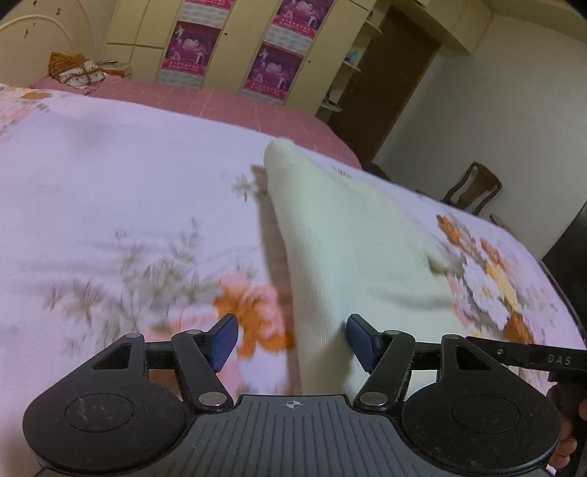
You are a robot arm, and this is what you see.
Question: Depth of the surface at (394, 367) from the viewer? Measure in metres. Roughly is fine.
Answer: approx. 0.08m

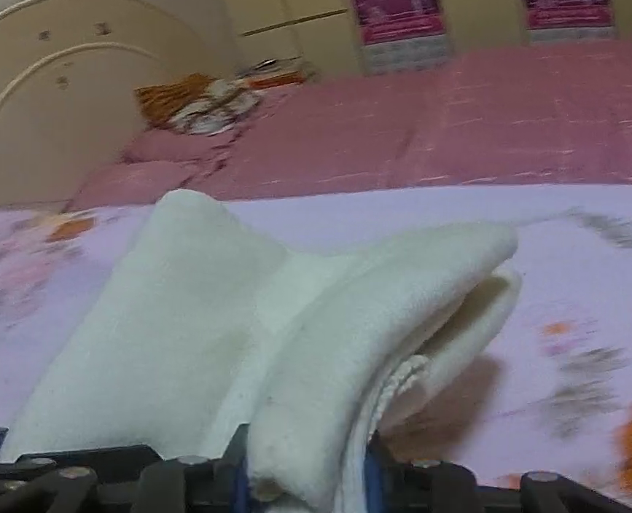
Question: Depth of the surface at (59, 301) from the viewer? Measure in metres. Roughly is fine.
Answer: approx. 0.45m

